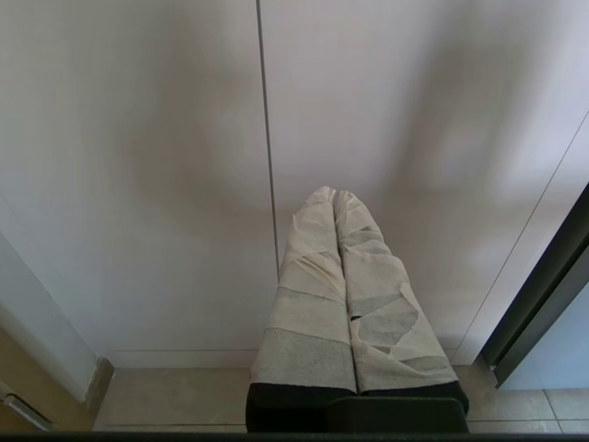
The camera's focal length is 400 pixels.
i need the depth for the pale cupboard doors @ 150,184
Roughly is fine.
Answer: Somewhere near 25 inches.
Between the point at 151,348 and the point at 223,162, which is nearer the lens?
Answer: Going with the point at 223,162.
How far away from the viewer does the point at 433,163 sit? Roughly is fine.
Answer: It's roughly 25 inches from the lens.
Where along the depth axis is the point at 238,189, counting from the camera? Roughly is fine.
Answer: About 26 inches from the camera.
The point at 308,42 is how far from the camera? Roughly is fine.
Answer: Approximately 19 inches.
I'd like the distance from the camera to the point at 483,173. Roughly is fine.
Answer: Roughly 25 inches from the viewpoint.
